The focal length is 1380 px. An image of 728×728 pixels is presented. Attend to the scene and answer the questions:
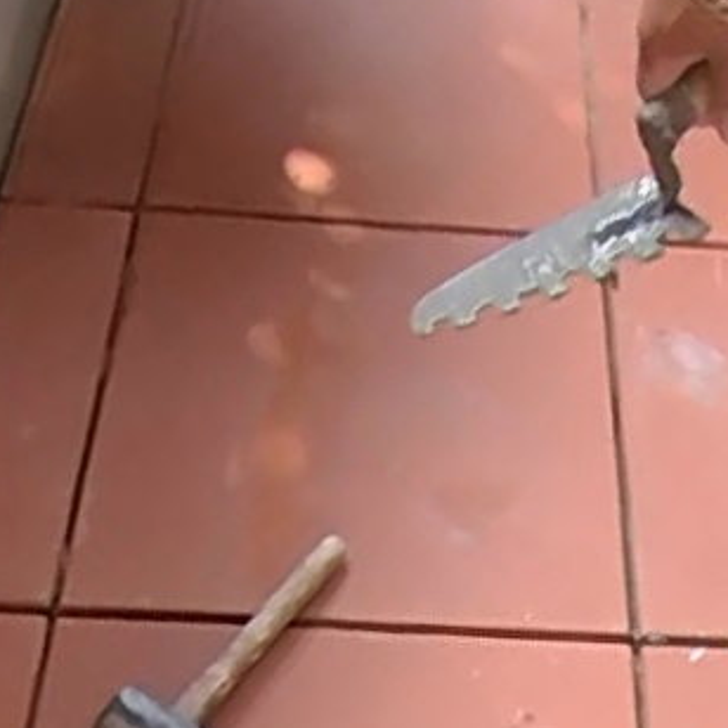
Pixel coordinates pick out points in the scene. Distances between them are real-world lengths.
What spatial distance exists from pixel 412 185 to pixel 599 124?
0.24 m

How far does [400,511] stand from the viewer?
4.274 feet

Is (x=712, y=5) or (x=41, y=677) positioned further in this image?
(x=41, y=677)

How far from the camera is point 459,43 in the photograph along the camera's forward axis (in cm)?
175.5

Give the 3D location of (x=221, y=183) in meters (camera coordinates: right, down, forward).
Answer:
(-0.157, -0.199, 1.566)

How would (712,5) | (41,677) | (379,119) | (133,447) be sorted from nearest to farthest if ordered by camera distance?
(712,5) → (41,677) → (133,447) → (379,119)

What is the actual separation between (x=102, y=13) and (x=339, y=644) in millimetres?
902

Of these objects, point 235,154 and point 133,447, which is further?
point 235,154

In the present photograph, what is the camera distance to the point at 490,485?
4.347 ft

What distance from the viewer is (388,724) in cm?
112.2

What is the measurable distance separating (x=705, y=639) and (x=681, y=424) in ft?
0.82

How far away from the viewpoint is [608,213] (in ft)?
2.48

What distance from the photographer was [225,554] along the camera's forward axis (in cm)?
124.4

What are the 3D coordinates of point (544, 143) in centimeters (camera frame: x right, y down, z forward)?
(21.0, -25.5, 160.9)

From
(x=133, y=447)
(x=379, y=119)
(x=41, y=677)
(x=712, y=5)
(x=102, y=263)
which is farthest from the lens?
(x=379, y=119)

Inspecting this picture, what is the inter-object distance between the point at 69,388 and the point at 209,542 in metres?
0.23

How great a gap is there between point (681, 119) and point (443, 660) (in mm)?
584

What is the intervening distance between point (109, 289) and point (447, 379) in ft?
1.20

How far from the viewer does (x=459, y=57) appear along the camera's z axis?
1.73 metres

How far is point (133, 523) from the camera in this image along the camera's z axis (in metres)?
1.25

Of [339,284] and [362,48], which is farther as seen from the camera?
[362,48]

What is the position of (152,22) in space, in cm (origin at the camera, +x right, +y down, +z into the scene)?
(-24.9, -40.3, 169.8)

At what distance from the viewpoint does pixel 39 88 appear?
1604 mm
